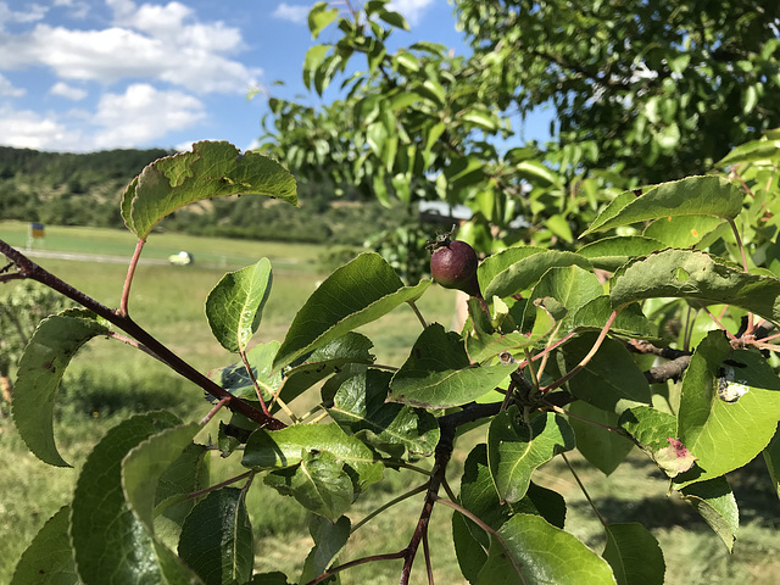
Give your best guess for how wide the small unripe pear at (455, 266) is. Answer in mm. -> About 17 millimeters, judging by the image.
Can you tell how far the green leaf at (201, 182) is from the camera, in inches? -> 10.8 inches, roughly.
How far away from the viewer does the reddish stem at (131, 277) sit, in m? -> Somewhere near 0.272 meters.
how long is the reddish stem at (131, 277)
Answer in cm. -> Approximately 2.6 centimeters.
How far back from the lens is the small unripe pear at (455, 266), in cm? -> 28.5 centimeters, roughly.
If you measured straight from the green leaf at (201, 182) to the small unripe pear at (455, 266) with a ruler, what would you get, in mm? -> I get 91 millimeters.
